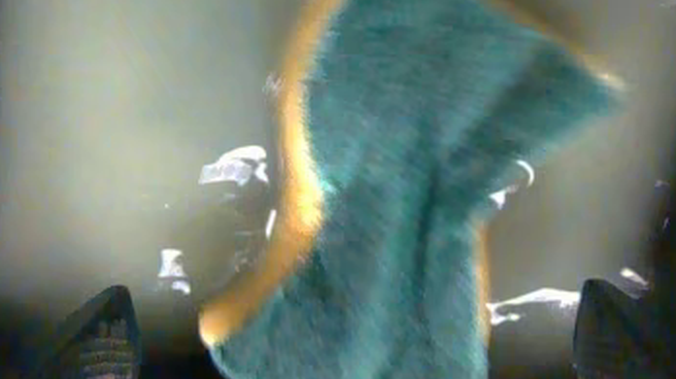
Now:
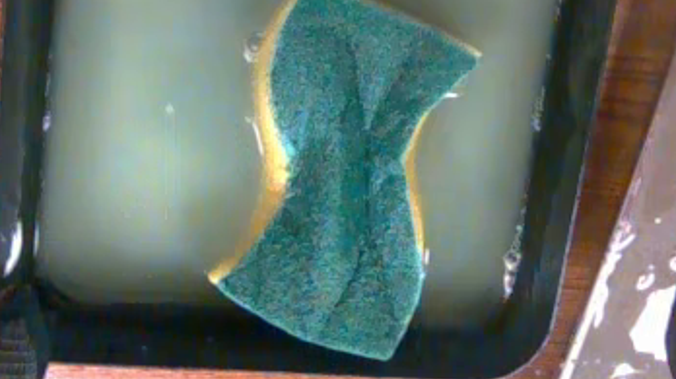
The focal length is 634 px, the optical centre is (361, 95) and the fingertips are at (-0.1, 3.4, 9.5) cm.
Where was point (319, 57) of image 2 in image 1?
[384, 72]
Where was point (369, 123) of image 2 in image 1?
[442, 162]
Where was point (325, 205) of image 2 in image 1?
[367, 270]
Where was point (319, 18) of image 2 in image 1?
[392, 13]
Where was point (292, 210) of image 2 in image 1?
[323, 265]
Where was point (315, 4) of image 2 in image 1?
out of view
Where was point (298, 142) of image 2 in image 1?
[340, 181]
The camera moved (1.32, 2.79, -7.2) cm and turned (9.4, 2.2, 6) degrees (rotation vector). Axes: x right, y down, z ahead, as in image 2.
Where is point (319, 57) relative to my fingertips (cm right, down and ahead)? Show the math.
Match in image 1: (384, 72)
Lens distortion: small
Corrected for the turn = (384, 72) rotated by (-9.4, -2.2, -6) degrees = (363, 175)
Shift in y = 175 − 57 = 118 px
Pixels from centre = 175 − 95 = 80 px
Depth = (focal length × move down − pixels from centre × move ahead) / shift = (634 × 2.79 − 80 × (-7.2)) / 118 = (1768.86 − (-576)) / 118 = 2344.86 / 118 = 19.9 cm
Right of the camera = (x − centre x) × depth / focal length = (319 − 361) × 19.9 / 634 = -1.3 cm
Down from the camera = (y − centre y) × depth / focal length = (57 − 95) × 19.9 / 634 = -1.2 cm
From the fingertips = (right, down, depth) − fingertips = (-1.3, -1.2, 19.9) − (-0.1, 3.4, 9.5) = (-1.2, -4.6, 10.4) cm
Would the fingertips close on that exact spot? no
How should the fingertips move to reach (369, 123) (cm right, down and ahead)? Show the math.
Match in image 1: (442, 162)
Lens distortion: small
Corrected for the turn = (442, 162) rotated by (-9.4, -2.2, -6) degrees = (432, 261)
Shift in y = 261 − 123 = 138 px
Pixels from centre = 261 − 95 = 166 px
Depth = (focal length × move down − pixels from centre × move ahead) / shift = (634 × 2.79 − 166 × (-7.2)) / 138 = (1768.86 − (-1195.2)) / 138 = 2964.06 / 138 = 21.5 cm
Right of the camera = (x − centre x) × depth / focal length = (369 − 361) × 21.5 / 634 = 0.3 cm
Down from the camera = (y − centre y) × depth / focal length = (123 − 95) × 21.5 / 634 = 0.9 cm
From the fingertips = (right, down, depth) − fingertips = (0.3, 0.9, 21.5) − (-0.1, 3.4, 9.5) = (0.4, -2.5, 12.0) cm
Would the fingertips close on that exact spot? no
